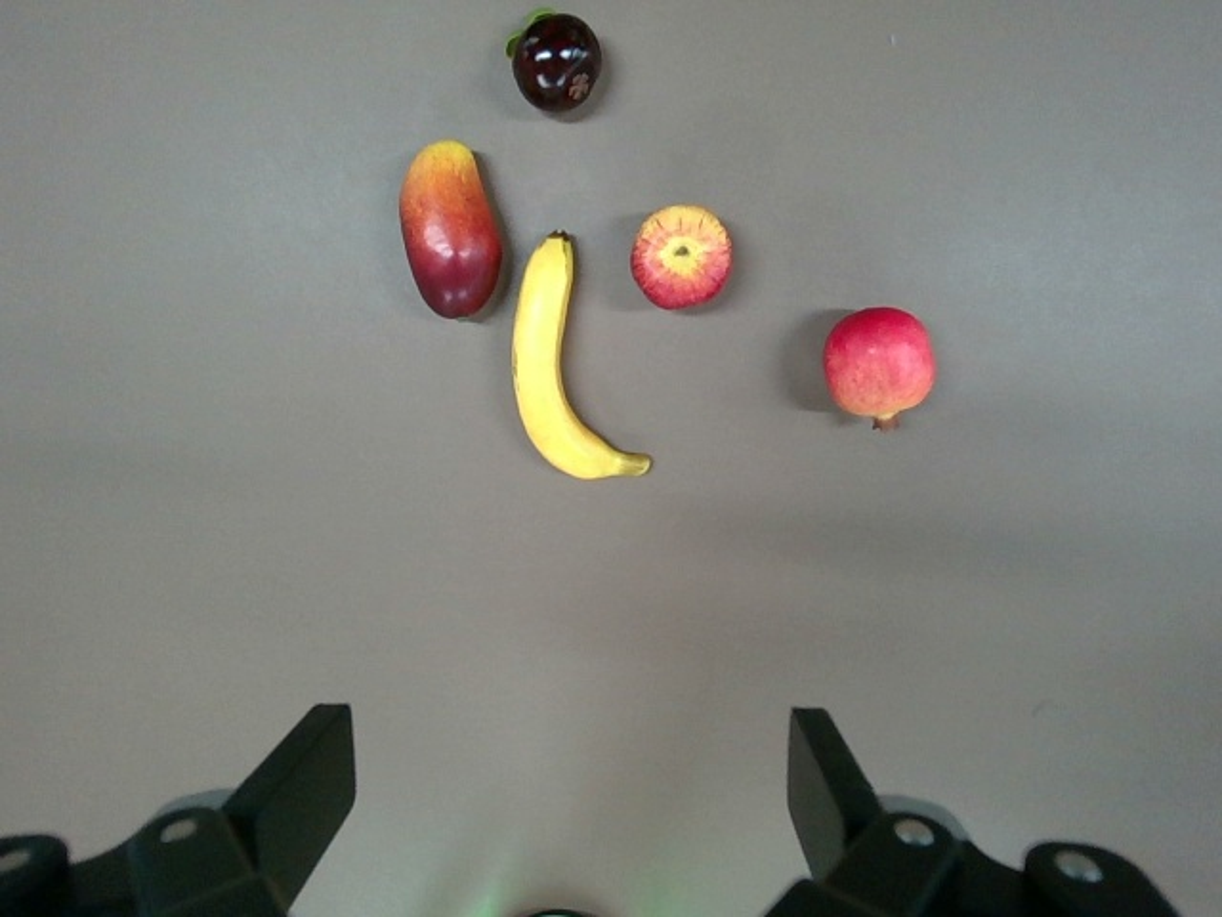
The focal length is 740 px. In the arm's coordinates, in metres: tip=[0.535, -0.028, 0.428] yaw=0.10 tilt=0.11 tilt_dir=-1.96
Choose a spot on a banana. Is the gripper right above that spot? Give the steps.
Banana: at (558, 430)
Where the gripper would land: (632, 444)
Offset right in the picture ≈ -0.054 m
Offset up in the picture ≈ 0.016 m
Picture right, in the arm's axes = (cos(yaw), sin(yaw)) = (cos(0.10), sin(0.10)) = (0.995, 0.100)
Picture up, in the arm's axes = (-sin(yaw), cos(yaw)) = (-0.100, 0.995)
Move = offset right × picture right + offset up × picture up = -0.054 × (0.995, 0.100) + 0.016 × (-0.100, 0.995) = (-0.055, 0.011) m
Goal = tip + move = (0.535, -0.028) + (-0.055, 0.011) = (0.480, -0.017) m
Distance to move = √((-0.055)² + 0.011²) = 0.056 m
Lined up (within 0.02 m)? 0.056 ≥ 0.02, so no
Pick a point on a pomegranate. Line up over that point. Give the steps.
Pomegranate: at (881, 367)
Where the gripper would land: (632, 444)
Offset right in the picture ≈ 0.170 m
Offset up in the picture ≈ 0.062 m
Picture right, in the arm's axes = (cos(yaw), sin(yaw)) = (cos(0.10), sin(0.10)) = (0.995, 0.100)
Picture up, in the arm's axes = (-sin(yaw), cos(yaw)) = (-0.100, 0.995)
Move = offset right × picture right + offset up × picture up = 0.170 × (0.995, 0.100) + 0.062 × (-0.100, 0.995) = (0.163, 0.079) m
Goal = tip + move = (0.535, -0.028) + (0.163, 0.079) = (0.698, 0.051) m
Distance to move = √(0.163² + 0.079²) = 0.181 m
Lined up before the move (within 0.02 m)? 0.181 ≥ 0.02, so no
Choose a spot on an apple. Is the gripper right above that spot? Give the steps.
Apple: at (680, 249)
Where the gripper would land: (632, 444)
Offset right in the picture ≈ 0.036 m
Offset up in the picture ≈ 0.143 m
Picture right, in the arm's axes = (cos(yaw), sin(yaw)) = (cos(0.10), sin(0.10)) = (0.995, 0.100)
Picture up, in the arm's axes = (-sin(yaw), cos(yaw)) = (-0.100, 0.995)
Move = offset right × picture right + offset up × picture up = 0.036 × (0.995, 0.100) + 0.143 × (-0.100, 0.995) = (0.022, 0.146) m
Goal = tip + move = (0.535, -0.028) + (0.022, 0.146) = (0.557, 0.118) m
Distance to move = √(0.022² + 0.146²) = 0.148 m
Lined up (within 0.02 m)? 0.148 ≥ 0.02, so no
